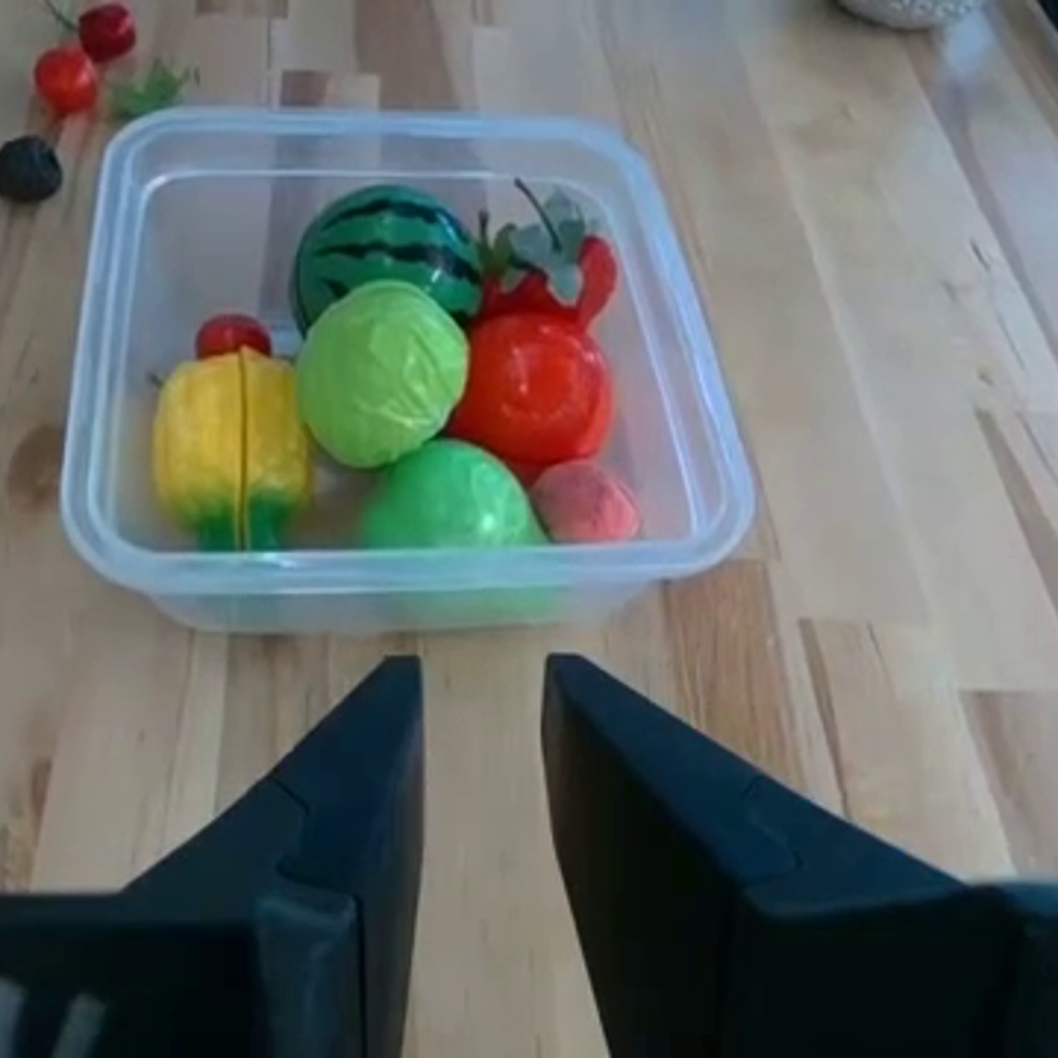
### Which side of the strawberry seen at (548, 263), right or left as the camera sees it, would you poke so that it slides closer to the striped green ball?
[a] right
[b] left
a

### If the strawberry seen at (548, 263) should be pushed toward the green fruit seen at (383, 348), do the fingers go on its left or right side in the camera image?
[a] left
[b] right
b

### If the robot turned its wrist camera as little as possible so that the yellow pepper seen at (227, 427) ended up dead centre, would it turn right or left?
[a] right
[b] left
b

